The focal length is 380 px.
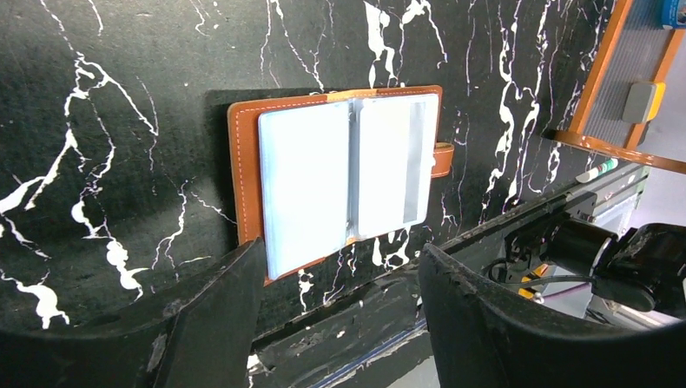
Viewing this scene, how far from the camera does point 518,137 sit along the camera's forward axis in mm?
352

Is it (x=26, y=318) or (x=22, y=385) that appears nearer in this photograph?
(x=22, y=385)

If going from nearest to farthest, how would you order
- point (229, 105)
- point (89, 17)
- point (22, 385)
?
point (22, 385), point (89, 17), point (229, 105)

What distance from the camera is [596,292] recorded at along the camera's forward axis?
0.40 m

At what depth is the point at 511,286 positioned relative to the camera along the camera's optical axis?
443mm

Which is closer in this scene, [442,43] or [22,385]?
[22,385]

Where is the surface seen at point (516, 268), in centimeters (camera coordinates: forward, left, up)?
(42.6, -19.9, -8.6)

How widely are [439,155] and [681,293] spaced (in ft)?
0.88

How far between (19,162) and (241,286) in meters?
0.11

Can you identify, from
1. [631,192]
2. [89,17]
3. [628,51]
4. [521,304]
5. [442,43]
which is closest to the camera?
[521,304]

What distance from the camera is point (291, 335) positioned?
26.7cm

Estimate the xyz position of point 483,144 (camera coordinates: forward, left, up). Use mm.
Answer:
(323, -121, 42)

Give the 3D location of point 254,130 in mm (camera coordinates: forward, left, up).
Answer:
(180, 42, 30)

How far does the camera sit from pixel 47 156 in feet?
0.49

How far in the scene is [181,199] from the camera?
0.19 meters

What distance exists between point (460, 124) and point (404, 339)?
0.20 meters

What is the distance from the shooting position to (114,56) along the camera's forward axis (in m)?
0.15

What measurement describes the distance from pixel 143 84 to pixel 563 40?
0.35 metres

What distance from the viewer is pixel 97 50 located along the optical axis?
14.9cm

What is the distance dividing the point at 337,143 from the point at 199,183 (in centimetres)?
7.8

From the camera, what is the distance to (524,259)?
0.43 meters

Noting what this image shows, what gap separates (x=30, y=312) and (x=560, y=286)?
0.61 meters
